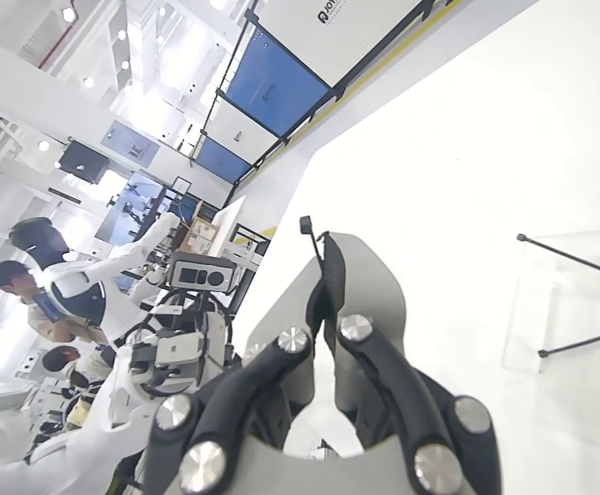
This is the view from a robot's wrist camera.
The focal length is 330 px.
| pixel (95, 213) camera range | 529.3 cm |
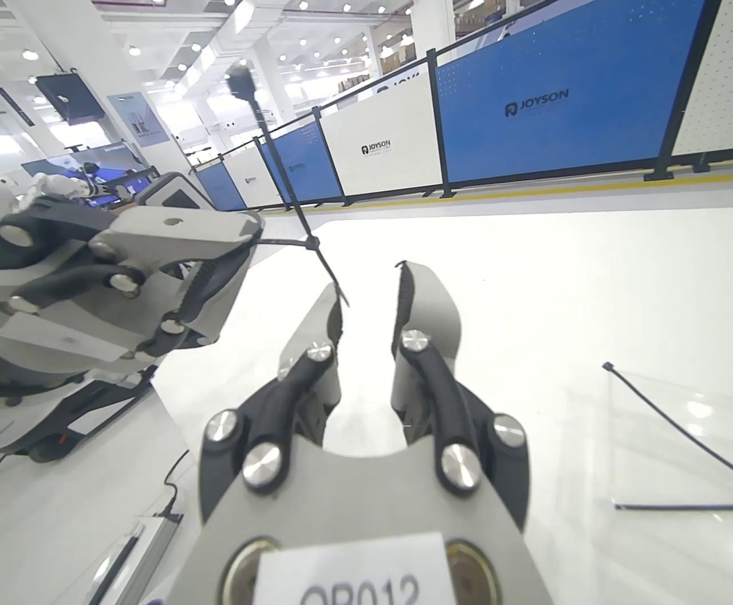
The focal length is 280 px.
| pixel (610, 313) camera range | 25.8 cm |
